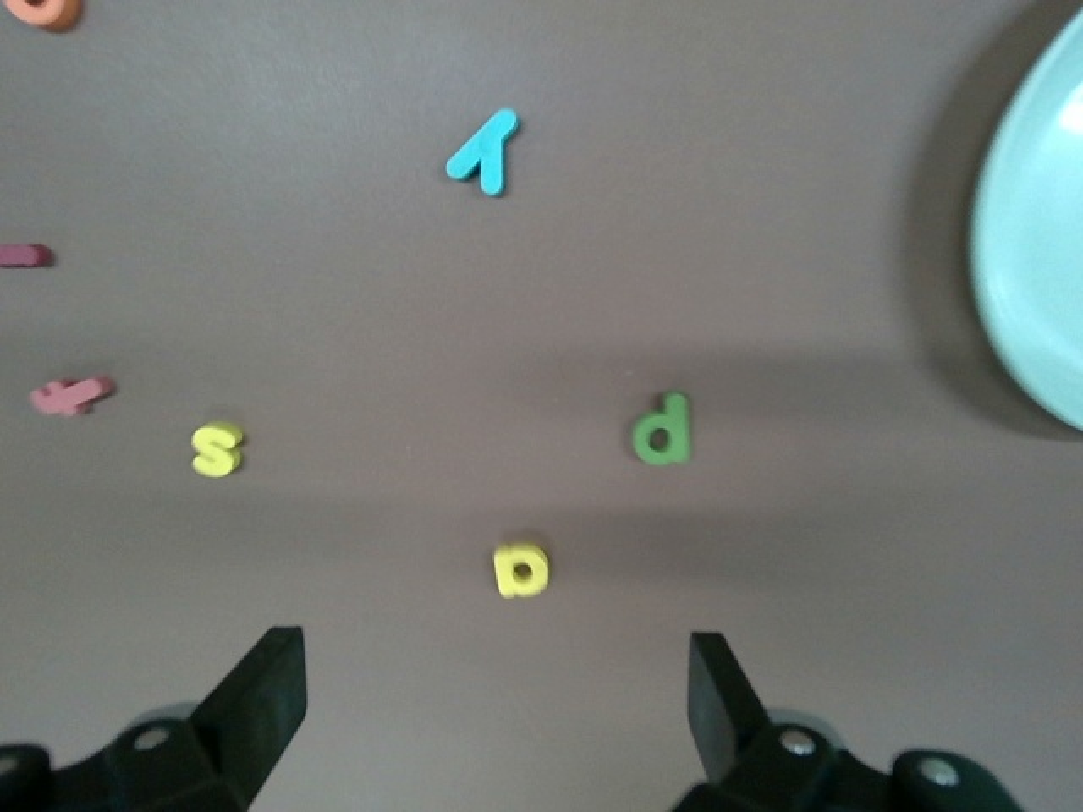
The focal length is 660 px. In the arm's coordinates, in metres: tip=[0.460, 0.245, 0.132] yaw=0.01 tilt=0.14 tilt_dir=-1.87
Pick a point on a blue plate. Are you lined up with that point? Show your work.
Blue plate: at (1028, 207)
Spot straight below the gripper: (533, 457)
Error right in the image ≈ 0.201 m
Error up in the image ≈ 0.111 m
Image right, in the arm's axes = (cos(yaw), sin(yaw)) = (cos(0.01), sin(0.01)) = (1.000, 0.010)
Image up, in the arm's axes = (-sin(yaw), cos(yaw)) = (-0.010, 1.000)
Move = error right × image right + error up × image up = 0.201 × (1.000, 0.010) + 0.111 × (-0.010, 1.000) = (0.200, 0.113) m
Goal = tip + move = (0.460, 0.245) + (0.200, 0.113) = (0.660, 0.358) m
Length of the move = √(0.200² + 0.113²) = 0.230 m
Lined up (within 0.02 m)? 0.230 ≥ 0.02, so no
